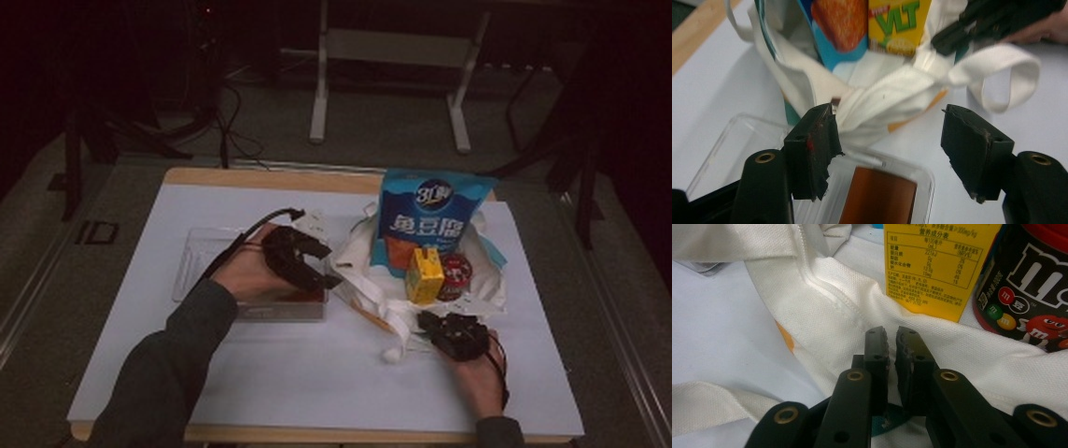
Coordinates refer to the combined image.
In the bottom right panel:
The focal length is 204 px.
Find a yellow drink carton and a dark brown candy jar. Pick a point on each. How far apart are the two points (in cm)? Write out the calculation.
Yellow drink carton: at (940, 266), depth ~ 8.5 cm
Dark brown candy jar: at (1031, 289), depth ~ 8.8 cm
Offset in the image plane ~ 4.2 cm
Depth offset = 8.8 - 8.5 = 0.3 cm
Total distance = sqrt(offset in the image plane**2 + depth offset**2) = sqrt(4.2**2 + 0.3**2) = 4.2 cm
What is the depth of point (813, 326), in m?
0.102
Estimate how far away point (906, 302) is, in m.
0.107
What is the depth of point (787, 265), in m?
0.108
